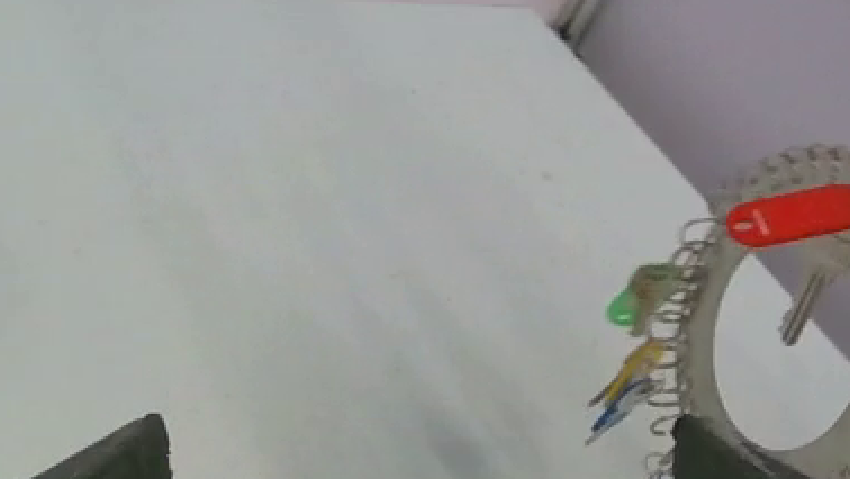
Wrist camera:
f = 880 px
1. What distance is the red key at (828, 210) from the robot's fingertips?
8.2 in.
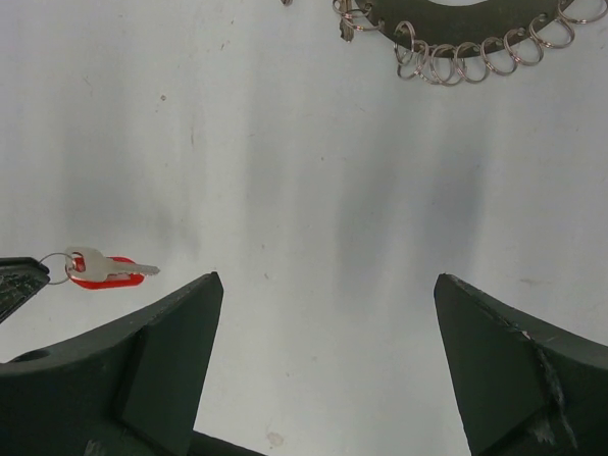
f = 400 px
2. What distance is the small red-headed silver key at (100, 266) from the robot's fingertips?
5.8 in.
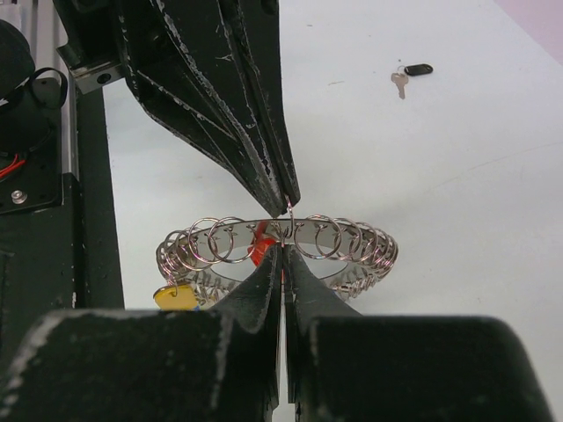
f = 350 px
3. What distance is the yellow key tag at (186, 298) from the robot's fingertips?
2.6 in.
